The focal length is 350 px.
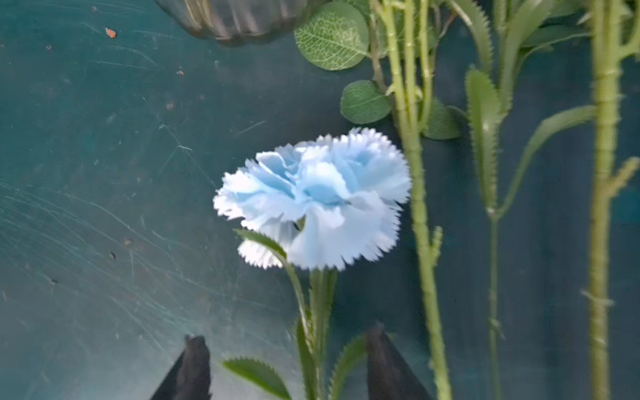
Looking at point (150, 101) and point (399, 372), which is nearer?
point (399, 372)

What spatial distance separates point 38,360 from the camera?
0.159m

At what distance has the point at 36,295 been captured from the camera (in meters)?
0.163

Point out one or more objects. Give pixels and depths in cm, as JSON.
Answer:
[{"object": "blue flower", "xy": [312, 199], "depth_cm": 12.1}]

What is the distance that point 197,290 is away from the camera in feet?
0.538

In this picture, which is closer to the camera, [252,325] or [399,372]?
[399,372]

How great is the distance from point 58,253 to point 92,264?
2.0cm

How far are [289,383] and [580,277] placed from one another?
0.427 feet

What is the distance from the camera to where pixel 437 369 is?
0.157m

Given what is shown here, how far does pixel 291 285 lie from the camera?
0.165 metres

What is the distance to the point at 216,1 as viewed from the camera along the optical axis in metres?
0.150

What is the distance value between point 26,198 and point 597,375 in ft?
0.895

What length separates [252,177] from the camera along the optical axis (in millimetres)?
121

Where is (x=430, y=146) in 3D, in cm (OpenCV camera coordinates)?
(5.1, -2.5, 17.3)

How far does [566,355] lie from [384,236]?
0.093 meters

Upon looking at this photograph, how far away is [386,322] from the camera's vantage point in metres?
0.162

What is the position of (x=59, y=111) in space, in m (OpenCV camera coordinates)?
(-0.147, -0.046, 0.177)

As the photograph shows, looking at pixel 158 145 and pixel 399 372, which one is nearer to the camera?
pixel 399 372
